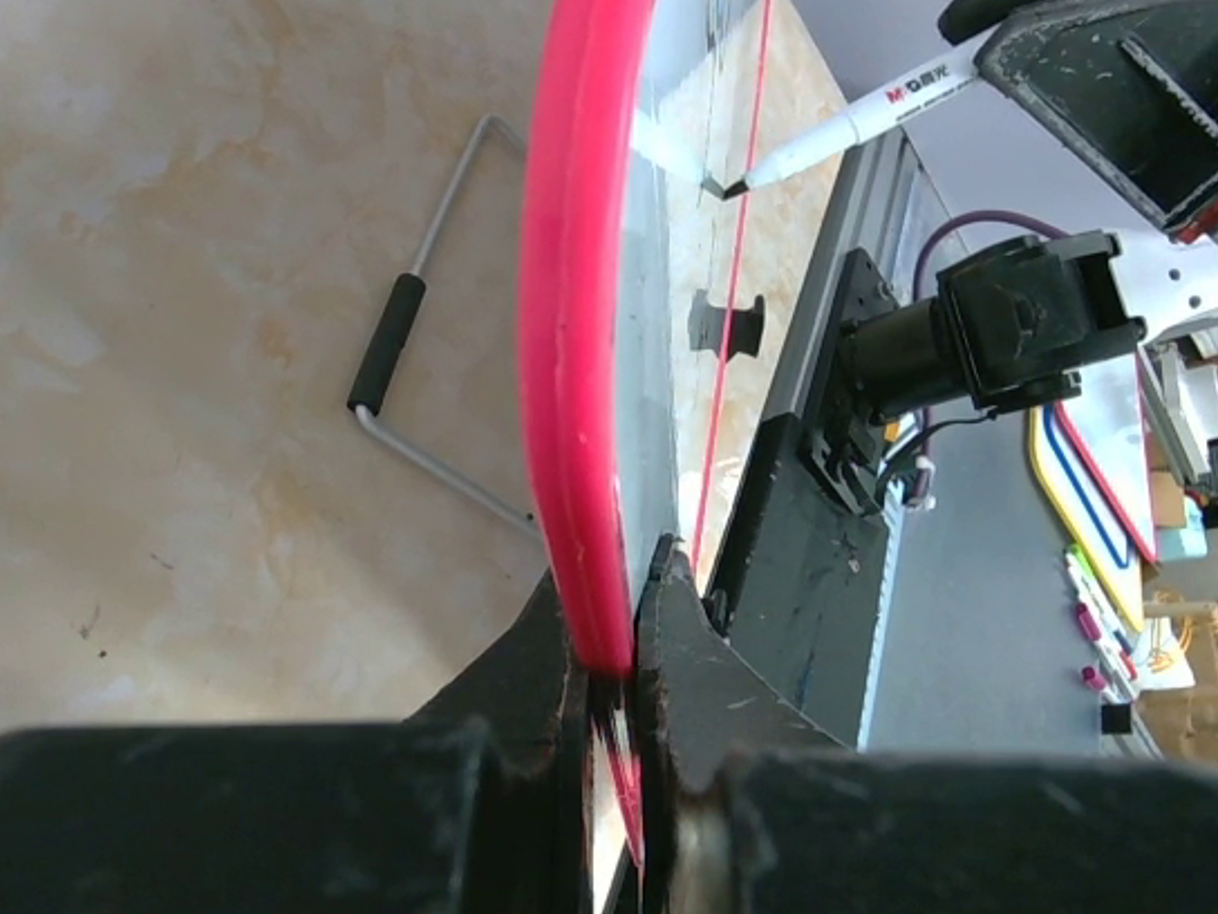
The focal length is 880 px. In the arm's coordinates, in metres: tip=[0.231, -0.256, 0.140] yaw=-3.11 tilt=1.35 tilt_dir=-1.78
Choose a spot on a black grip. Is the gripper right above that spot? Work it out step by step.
Black grip: at (397, 323)
Going straight down, the gripper lands at: (269, 655)
Gap right in the image ≈ 0.027 m
Gap up in the image ≈ 0.111 m
Image right, in the arm's axes = (cos(yaw), sin(yaw)) = (cos(-3.11), sin(-3.11)) = (-1.000, -0.032)
Image up, in the arm's axes = (-sin(yaw), cos(yaw)) = (0.032, -1.000)
Move = gap right * image right + gap up * image up = 0.027 * (-1.000, -0.032) + 0.111 * (0.032, -1.000) = (-0.023, -0.112) m
Target = tip + move = (0.231, -0.256) + (-0.023, -0.112) = (0.208, -0.368) m
Distance to move = sqrt((-0.023)^2 + (-0.112)^2) = 0.114 m
Lined up (within 0.02 m)? 0.114 >= 0.02, so no
